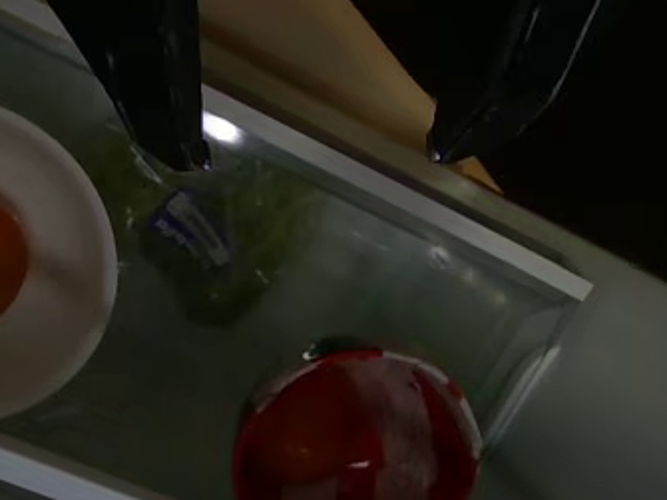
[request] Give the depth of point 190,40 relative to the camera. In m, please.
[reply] 0.084 m from the camera.
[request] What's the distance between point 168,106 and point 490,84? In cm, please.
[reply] Best guess: 3.6 cm.
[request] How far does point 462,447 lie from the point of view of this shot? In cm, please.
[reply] The camera is 42.2 cm from point 462,447.
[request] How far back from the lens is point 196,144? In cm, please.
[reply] The depth is 10.0 cm.
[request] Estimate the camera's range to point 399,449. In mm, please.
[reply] That's 454 mm.
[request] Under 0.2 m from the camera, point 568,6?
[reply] yes
